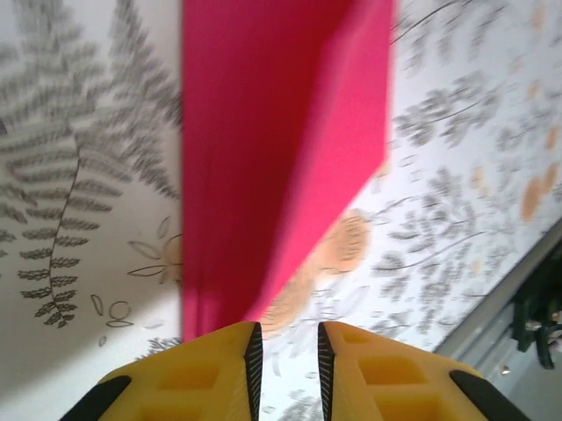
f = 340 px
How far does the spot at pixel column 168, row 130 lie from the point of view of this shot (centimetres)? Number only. 9.9
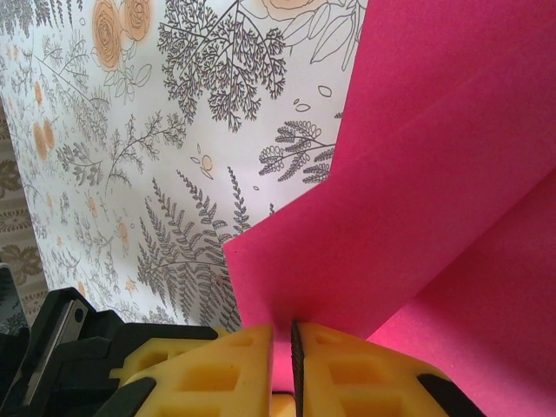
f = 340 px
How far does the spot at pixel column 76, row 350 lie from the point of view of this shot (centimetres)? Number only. 12.6
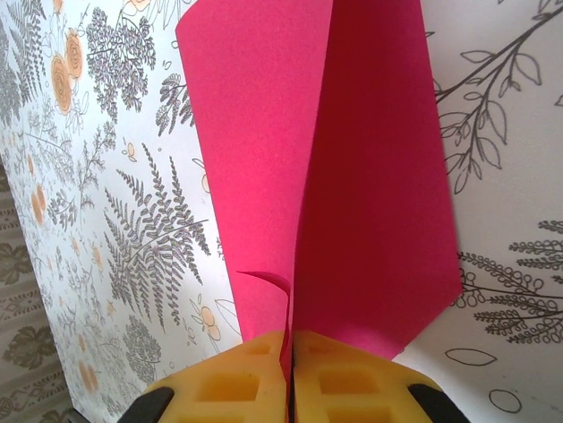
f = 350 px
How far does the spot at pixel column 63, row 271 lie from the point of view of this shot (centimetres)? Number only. 37.7
